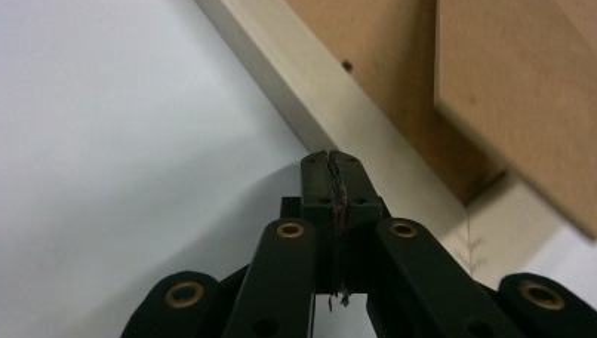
Between the spot at (360, 245) and the spot at (51, 76), how far is it?
[A] 0.144 m
[B] 1.127 m
[C] 0.568 m
[D] 0.286 m
Answer: [A] 0.144 m
Tell me how far into the scene the spot at (419, 246) sits, measured from the camera.
[A] 0.046 m
[B] 0.065 m
Answer: [B] 0.065 m
Need the farther of the spot at (51, 76) and the spot at (243, 306) from the camera.
[A] the spot at (243, 306)
[B] the spot at (51, 76)
Answer: [B] the spot at (51, 76)
Hey, which is nearer the camera, the spot at (248, 39) or the spot at (427, 80)?
[A] the spot at (427, 80)
[B] the spot at (248, 39)
Answer: [B] the spot at (248, 39)
What depth does the camera see the spot at (360, 245) at?
[A] 0.168 m
[B] 0.017 m
[C] 0.078 m
[D] 0.037 m
Answer: [C] 0.078 m
How far away from the viewer does the spot at (348, 237) sit?
[A] 0.039 m
[B] 0.019 m
[C] 0.078 m
Answer: [C] 0.078 m
